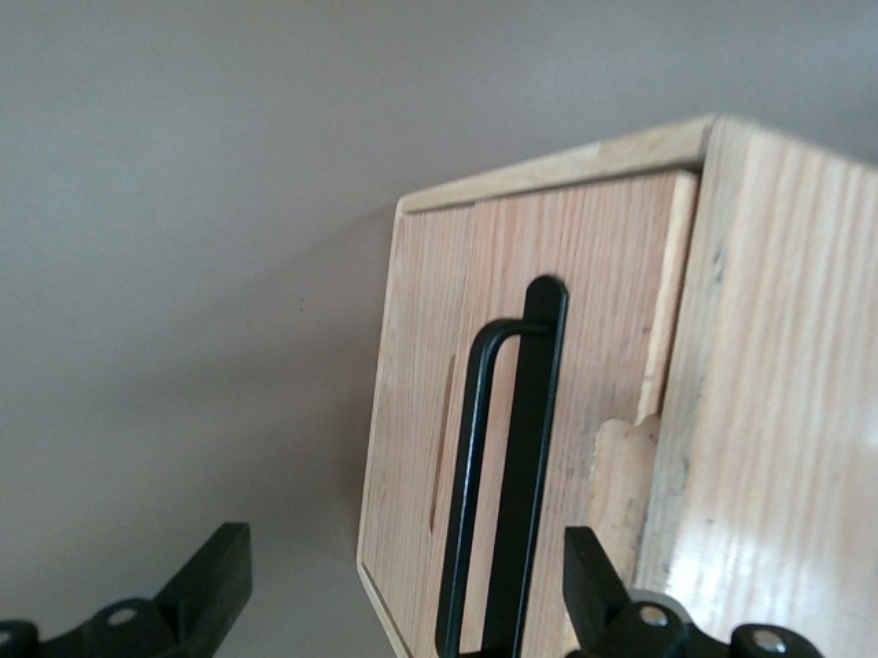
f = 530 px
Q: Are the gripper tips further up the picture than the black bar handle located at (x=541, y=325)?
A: no
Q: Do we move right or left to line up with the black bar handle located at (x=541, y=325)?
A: right
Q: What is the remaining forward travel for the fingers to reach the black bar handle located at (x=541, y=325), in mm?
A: 79 mm
